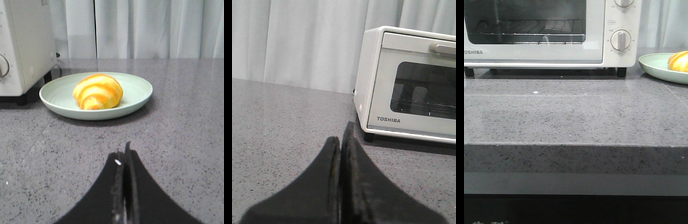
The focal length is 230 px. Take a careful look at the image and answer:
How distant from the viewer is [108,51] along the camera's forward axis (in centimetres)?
74.4

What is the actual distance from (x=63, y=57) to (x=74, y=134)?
507 mm

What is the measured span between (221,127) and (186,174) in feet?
0.41

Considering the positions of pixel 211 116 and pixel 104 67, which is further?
pixel 104 67

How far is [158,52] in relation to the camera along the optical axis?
0.73 m

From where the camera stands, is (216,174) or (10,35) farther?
(10,35)

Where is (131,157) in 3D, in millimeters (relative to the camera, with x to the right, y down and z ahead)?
(9, 21, 104)

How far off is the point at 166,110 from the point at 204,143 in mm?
105

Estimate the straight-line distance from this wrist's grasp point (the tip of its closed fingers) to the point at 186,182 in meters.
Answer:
0.14

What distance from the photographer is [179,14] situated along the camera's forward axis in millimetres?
679

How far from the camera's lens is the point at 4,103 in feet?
1.40

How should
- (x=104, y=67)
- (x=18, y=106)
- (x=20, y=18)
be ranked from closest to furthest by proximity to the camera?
(x=20, y=18), (x=18, y=106), (x=104, y=67)

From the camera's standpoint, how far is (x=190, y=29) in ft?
2.27

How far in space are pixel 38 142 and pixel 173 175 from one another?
6.89 inches

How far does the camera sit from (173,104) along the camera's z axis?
1.336 feet

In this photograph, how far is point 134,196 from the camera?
0.247 ft

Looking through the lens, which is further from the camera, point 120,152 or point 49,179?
point 49,179

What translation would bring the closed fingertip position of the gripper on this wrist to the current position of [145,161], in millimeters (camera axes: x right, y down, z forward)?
(32, 27, 146)

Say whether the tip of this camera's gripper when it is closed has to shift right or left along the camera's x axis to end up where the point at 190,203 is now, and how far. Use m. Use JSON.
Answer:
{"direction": "right", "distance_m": 0.064}

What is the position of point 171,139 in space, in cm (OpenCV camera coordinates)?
(7.9, 3.6, 30.3)

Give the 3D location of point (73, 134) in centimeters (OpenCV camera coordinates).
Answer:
(-5.4, 3.2, 32.0)

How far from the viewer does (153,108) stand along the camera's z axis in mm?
391

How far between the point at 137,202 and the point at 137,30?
69.5 centimetres

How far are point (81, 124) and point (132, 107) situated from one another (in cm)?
8.1

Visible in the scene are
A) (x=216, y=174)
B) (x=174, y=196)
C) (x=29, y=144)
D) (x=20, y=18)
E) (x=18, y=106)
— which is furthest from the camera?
(x=18, y=106)

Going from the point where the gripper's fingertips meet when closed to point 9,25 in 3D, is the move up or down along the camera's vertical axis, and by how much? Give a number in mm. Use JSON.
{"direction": "up", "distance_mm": 153}

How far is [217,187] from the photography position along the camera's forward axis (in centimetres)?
22.3
